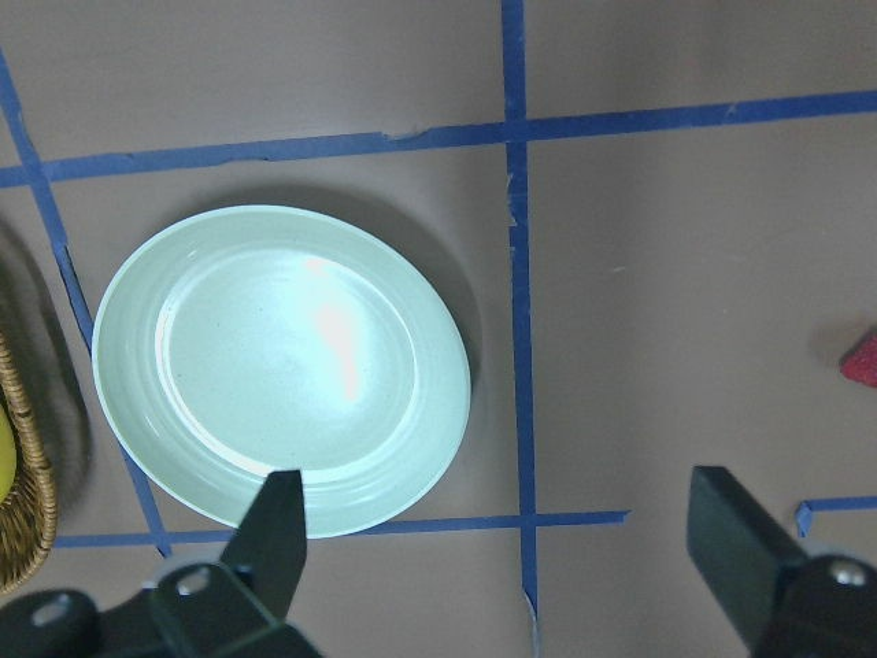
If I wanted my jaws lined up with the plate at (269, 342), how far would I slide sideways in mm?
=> 112 millimetres to the left
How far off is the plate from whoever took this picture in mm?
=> 344 millimetres
